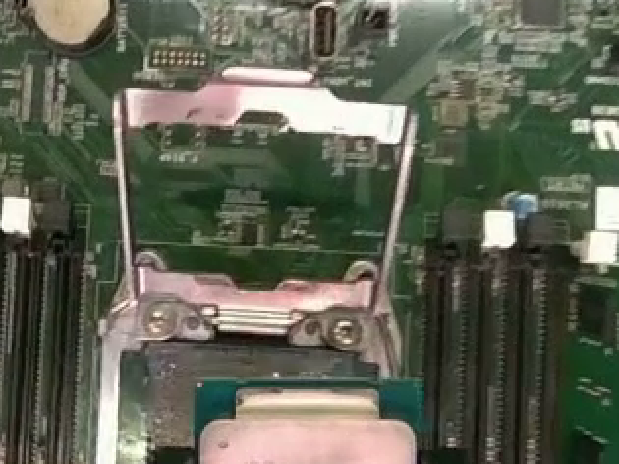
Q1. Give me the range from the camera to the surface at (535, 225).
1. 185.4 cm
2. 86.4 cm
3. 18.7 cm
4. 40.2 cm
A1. 3.

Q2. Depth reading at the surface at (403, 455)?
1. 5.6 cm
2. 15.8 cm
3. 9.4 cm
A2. 2.

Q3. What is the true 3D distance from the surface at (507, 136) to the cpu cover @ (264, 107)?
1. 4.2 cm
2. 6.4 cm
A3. 2.

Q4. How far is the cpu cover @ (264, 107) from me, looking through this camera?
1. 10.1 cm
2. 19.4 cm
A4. 2.

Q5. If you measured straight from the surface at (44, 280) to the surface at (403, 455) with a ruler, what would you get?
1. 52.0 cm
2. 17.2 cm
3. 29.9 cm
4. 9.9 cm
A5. 4.

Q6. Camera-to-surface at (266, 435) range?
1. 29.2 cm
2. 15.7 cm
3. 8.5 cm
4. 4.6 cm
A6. 2.

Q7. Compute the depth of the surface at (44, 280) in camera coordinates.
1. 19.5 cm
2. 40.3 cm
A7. 1.

